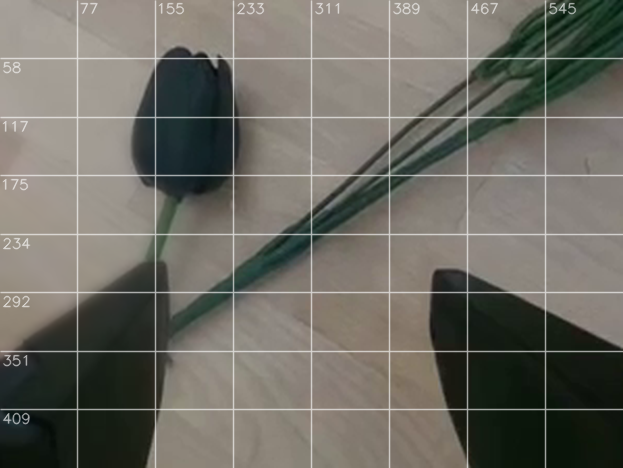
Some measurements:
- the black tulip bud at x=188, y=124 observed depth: 20.4 cm
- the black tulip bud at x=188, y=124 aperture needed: 3.2 cm
